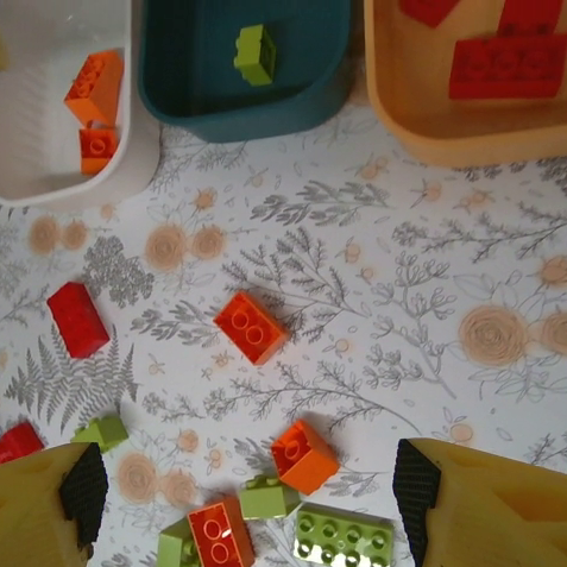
Could a parallel gripper set to 5 cm close around the red brick seen at x=76, y=319?
A) Yes
B) No
Answer:
A
Depth of the long lime brick seen at x=344, y=537 from the viewer?
A) 30.4 cm
B) 51.1 cm
C) 18.1 cm
Answer:
A
Longest side of the red brick seen at x=76, y=319 — how long?
A) 6.6 cm
B) 14.3 cm
C) 3.0 cm
D) 30.9 cm
Answer:
A
Distance between the long lime brick seen at x=344, y=537 and the red brick seen at x=76, y=319 please
A) 41.1 cm
B) 27.3 cm
Answer:
B
